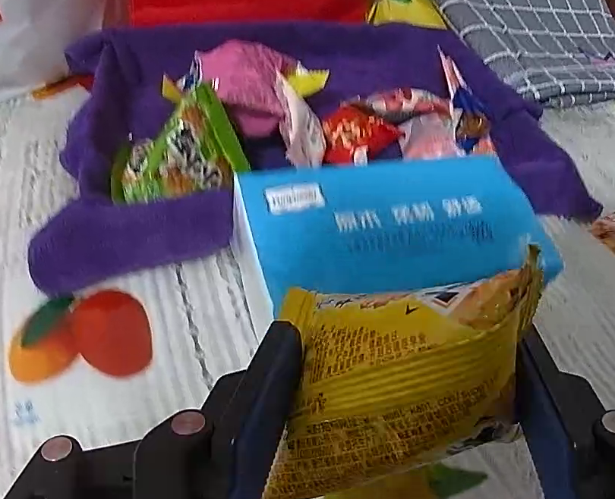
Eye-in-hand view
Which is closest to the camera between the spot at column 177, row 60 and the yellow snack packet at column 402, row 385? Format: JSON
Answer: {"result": "yellow snack packet at column 402, row 385"}
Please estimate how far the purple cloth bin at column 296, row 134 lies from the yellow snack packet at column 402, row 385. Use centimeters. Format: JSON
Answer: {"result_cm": 18.8}
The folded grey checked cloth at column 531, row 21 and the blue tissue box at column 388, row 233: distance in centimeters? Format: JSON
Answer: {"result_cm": 42.5}
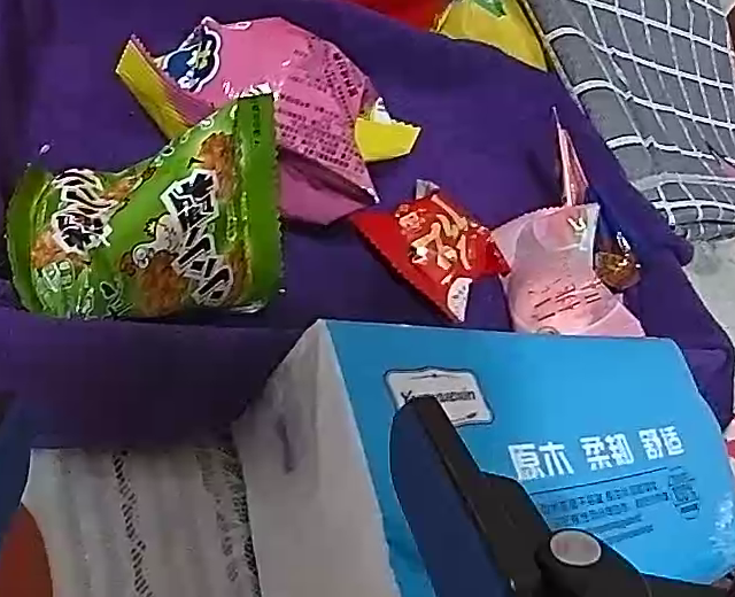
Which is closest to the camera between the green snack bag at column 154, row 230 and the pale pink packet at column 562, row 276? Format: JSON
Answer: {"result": "green snack bag"}
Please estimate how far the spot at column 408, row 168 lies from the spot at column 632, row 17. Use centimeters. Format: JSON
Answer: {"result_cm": 30.5}
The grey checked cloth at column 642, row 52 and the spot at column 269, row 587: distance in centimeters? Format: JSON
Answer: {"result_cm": 48.9}
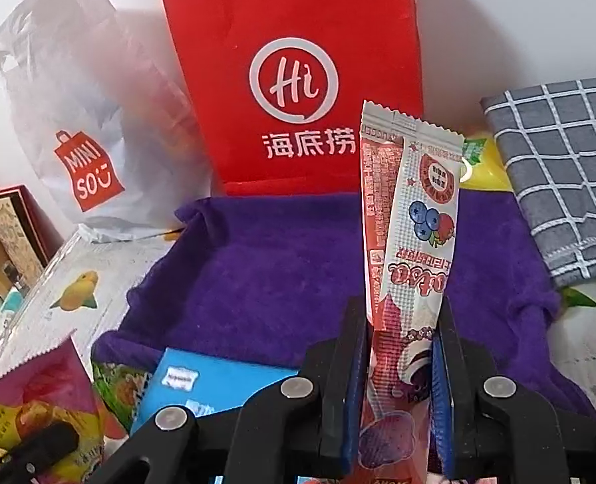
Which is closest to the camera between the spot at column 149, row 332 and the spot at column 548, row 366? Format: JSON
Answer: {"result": "spot at column 548, row 366"}
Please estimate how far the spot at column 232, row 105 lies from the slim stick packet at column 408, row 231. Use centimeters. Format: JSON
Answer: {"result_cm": 32.6}
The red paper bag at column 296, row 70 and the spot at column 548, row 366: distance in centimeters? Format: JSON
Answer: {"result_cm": 30.7}
